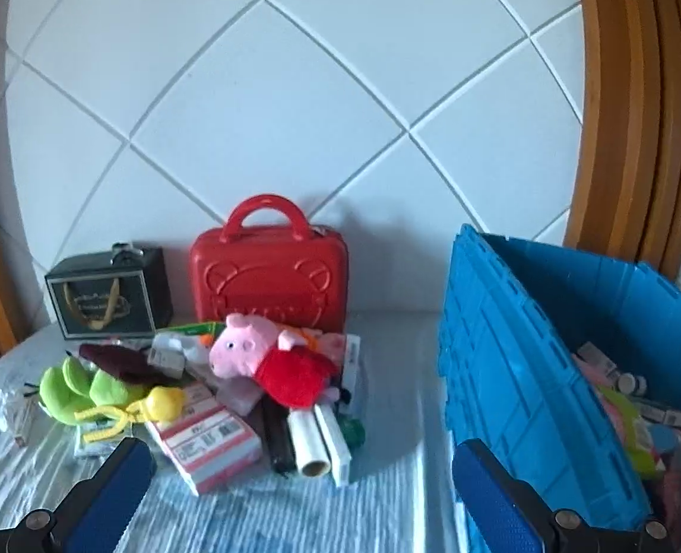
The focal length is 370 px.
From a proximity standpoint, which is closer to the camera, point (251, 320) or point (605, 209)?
point (251, 320)

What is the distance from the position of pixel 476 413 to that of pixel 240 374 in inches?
13.42

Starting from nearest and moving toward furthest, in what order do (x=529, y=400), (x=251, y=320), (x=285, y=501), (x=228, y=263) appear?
(x=529, y=400)
(x=285, y=501)
(x=251, y=320)
(x=228, y=263)

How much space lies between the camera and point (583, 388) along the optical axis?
202 millimetres

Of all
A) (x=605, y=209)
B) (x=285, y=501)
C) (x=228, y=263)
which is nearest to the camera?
(x=285, y=501)

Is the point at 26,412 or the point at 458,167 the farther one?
the point at 458,167

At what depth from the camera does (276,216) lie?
0.73 m

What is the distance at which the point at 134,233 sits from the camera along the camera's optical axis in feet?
2.46

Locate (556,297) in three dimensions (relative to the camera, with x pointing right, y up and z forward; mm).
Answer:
(383, -22, 568)

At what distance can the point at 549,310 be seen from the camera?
0.58m

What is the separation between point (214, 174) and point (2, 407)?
66.0 centimetres

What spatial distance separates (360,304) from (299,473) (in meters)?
0.49

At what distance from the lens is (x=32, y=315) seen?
775 mm

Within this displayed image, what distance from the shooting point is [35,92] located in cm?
55.9

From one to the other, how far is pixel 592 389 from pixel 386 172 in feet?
2.11

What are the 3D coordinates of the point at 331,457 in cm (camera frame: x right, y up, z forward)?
(-0.9, -24.3, 45.3)

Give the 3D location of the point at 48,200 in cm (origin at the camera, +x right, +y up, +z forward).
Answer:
(-69.4, 22.1, 67.3)

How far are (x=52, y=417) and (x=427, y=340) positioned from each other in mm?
794

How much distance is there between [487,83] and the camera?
2.286ft

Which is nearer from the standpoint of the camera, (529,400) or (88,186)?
(529,400)

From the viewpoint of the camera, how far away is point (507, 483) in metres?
0.08

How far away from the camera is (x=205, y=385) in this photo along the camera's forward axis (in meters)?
0.54

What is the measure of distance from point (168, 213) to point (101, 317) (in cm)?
27.8
